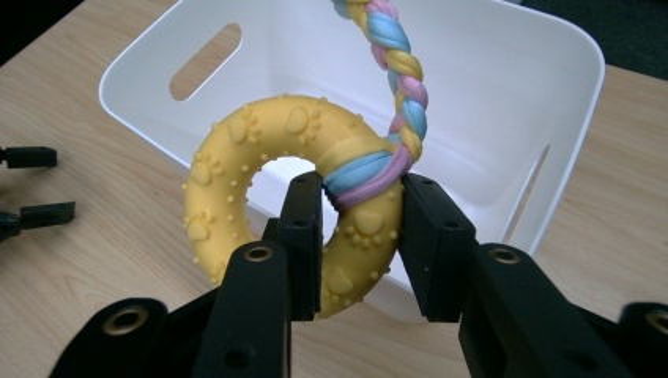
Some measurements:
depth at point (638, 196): 28.9 centimeters
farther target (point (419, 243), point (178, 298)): Point (178, 298)
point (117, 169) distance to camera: 36.3 centimeters
